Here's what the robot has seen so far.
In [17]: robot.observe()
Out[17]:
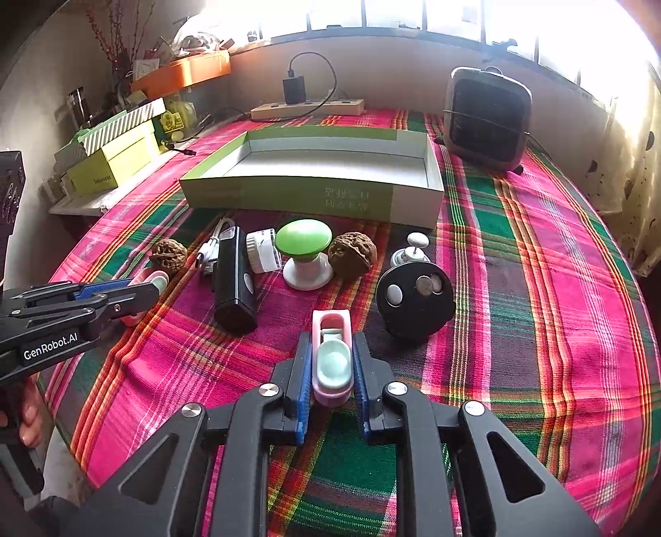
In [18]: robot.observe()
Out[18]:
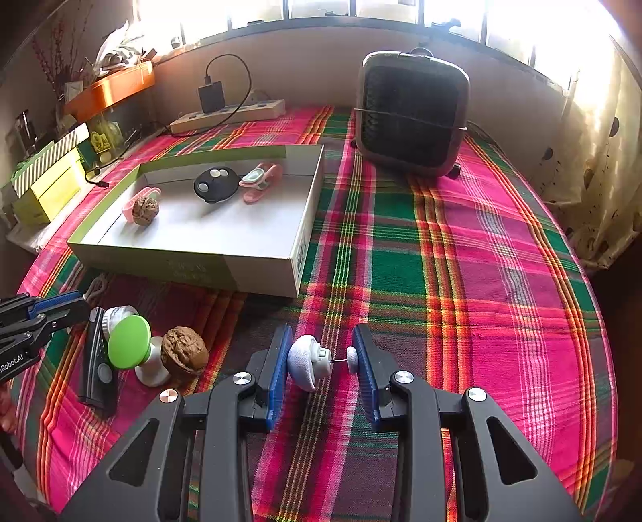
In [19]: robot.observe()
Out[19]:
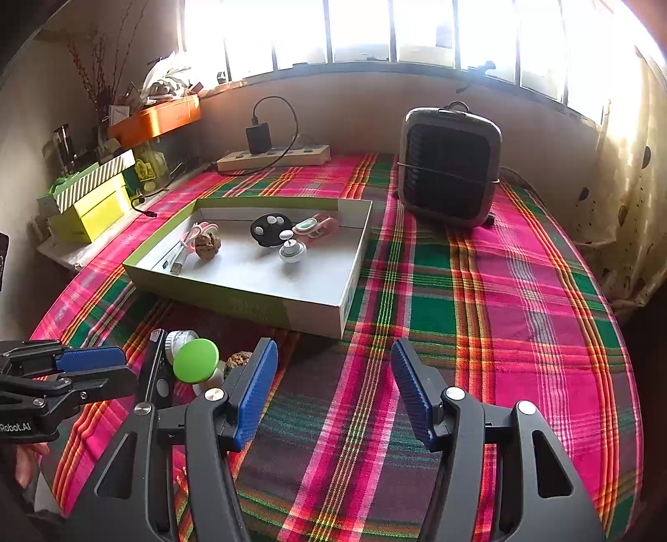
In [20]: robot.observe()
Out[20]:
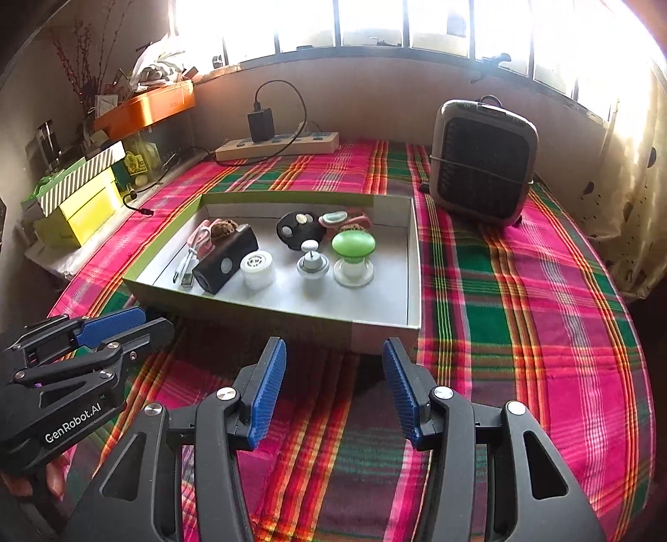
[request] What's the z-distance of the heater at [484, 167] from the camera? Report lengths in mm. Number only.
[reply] 212
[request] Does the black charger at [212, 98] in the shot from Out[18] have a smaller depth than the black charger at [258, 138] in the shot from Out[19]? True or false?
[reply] true
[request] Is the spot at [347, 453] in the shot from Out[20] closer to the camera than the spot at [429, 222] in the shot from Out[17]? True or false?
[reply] true
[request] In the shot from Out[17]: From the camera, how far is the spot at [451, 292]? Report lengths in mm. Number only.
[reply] 132
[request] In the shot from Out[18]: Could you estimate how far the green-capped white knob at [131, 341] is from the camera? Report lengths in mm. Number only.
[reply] 99
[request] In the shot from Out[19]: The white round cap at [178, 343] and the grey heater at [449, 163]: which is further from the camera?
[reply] grey heater
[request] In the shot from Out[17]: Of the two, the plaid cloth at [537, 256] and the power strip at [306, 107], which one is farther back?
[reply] power strip
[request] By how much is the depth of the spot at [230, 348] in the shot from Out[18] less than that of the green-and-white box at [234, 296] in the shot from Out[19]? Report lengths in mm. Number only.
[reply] 47
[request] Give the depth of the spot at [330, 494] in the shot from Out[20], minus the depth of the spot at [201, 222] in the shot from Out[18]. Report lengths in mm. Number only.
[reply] -100
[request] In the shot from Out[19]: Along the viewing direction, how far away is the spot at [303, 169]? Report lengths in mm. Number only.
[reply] 456
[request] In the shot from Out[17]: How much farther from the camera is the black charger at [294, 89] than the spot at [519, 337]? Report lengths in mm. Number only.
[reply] 332
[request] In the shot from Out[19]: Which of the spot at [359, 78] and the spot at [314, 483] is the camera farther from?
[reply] spot at [359, 78]
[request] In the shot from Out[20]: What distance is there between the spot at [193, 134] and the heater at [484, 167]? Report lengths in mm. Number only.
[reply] 676
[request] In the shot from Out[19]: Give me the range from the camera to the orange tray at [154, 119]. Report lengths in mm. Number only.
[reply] 396
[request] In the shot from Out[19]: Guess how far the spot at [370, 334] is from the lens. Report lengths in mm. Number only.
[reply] 181
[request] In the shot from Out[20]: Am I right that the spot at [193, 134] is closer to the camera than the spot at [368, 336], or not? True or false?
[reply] false
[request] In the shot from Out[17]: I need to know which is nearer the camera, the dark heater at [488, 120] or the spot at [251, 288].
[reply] spot at [251, 288]
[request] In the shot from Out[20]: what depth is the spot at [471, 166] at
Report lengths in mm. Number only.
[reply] 220
